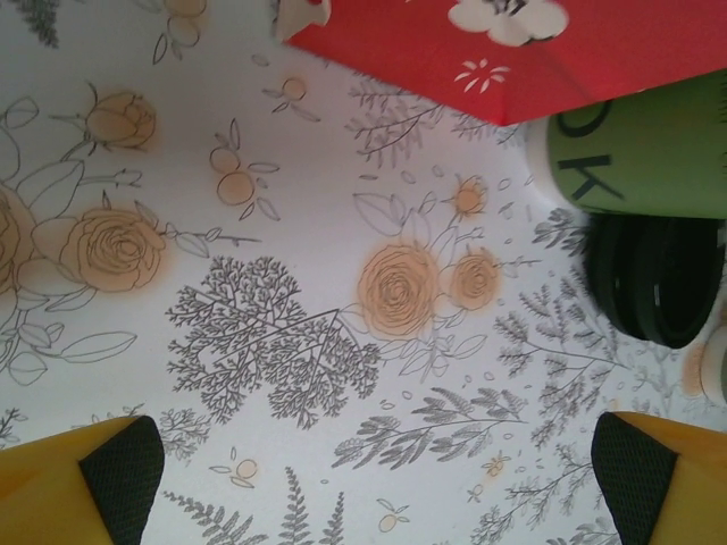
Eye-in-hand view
(1) Check which of the red paper gift bag near x=591, y=47 and the spot at pixel x=361, y=156 is farther from the camera.
Solution: spot at pixel x=361, y=156
(2) Out of the spot at pixel x=454, y=441 and the spot at pixel x=267, y=460, which is closer in?
Solution: spot at pixel x=267, y=460
(3) Need depth of the spot at pixel x=581, y=63 from the camera. In centimetres, please. Leave out the unit.
Solution: 14.5
(4) How far is the spot at pixel x=643, y=144 from me, looking through this camera? In centimetres, please. Leave out the unit.
Solution: 16.2
(5) How far apart are the red paper gift bag near x=591, y=47 and the spot at pixel x=267, y=460 in real space, point to point? In centimetres, please. Leave out the unit.
Solution: 18.1
(6) From the viewpoint of this shot, is the spot at pixel x=309, y=107 under 40cm away?
Solution: yes
(7) Depth reading at the spot at pixel x=711, y=150? In centimetres, please. Leave out the unit.
Solution: 14.3
